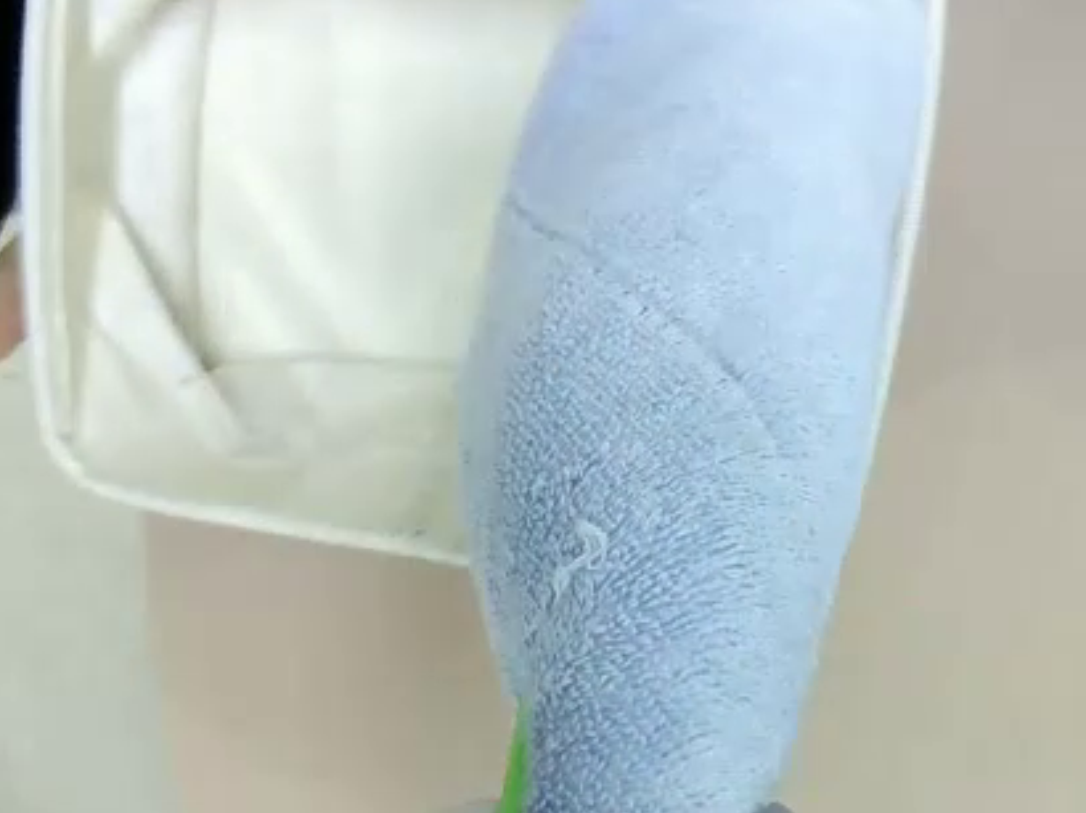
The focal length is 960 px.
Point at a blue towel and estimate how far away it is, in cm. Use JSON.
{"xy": [671, 385], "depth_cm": 12.9}
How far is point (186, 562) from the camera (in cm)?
46.6
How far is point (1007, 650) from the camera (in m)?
0.459
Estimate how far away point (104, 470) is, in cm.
32.2
